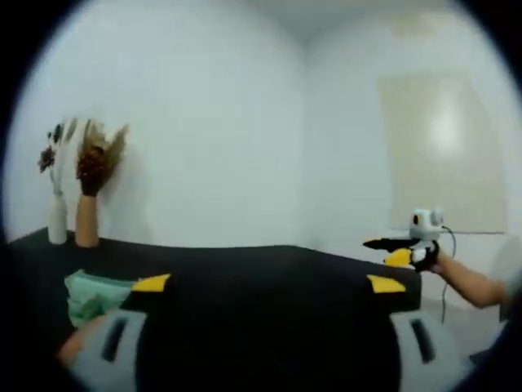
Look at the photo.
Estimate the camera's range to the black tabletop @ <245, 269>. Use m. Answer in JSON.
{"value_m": 0.448}
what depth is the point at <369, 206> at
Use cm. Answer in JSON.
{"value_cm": 64.5}
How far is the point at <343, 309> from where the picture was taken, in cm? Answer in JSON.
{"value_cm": 24.9}
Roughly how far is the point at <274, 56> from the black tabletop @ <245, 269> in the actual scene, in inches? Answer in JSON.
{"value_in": 46.8}
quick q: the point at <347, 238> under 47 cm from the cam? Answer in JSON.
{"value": false}
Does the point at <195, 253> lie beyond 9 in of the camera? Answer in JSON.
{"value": true}
